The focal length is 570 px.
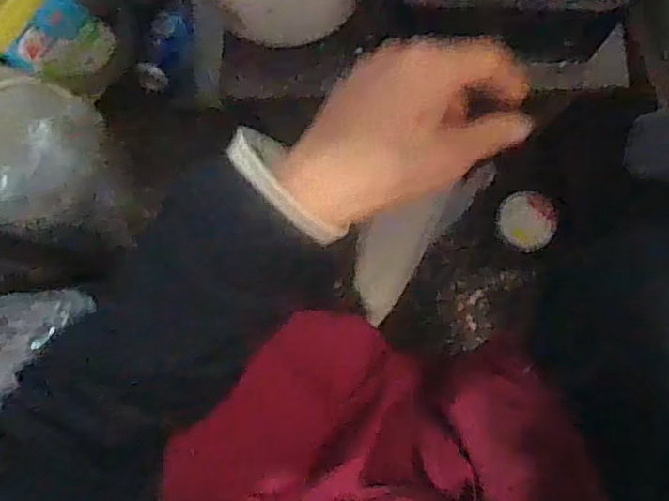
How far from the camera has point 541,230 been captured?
34.77 inches

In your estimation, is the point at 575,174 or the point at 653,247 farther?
the point at 575,174

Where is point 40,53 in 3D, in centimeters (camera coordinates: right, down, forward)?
(-47.0, -31.5, 92.6)

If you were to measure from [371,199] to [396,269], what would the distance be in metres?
0.316

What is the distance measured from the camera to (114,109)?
3.128 ft

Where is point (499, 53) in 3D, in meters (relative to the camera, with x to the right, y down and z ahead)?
(0.094, -0.112, 0.326)

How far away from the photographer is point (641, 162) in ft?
1.931

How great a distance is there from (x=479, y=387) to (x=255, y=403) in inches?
8.49

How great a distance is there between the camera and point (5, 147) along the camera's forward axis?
0.809 metres

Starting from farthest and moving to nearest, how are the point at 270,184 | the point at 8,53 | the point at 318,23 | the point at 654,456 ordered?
the point at 8,53 → the point at 318,23 → the point at 654,456 → the point at 270,184

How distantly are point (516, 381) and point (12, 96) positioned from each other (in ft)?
2.467

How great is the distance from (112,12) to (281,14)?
579 millimetres

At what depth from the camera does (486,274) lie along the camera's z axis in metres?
0.998

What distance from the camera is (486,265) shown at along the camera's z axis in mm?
1006

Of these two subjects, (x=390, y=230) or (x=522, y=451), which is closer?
(x=522, y=451)

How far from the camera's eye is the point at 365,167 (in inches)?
11.54

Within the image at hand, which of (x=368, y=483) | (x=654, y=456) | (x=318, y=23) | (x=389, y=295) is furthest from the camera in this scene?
(x=389, y=295)

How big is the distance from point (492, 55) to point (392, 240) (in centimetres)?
29.9

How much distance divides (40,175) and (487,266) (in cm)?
72.4

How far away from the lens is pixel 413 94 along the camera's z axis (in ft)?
0.982

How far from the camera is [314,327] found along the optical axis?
0.547m

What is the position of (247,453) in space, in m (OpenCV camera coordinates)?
(-0.078, 0.183, 0.519)

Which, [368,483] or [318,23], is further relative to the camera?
[318,23]
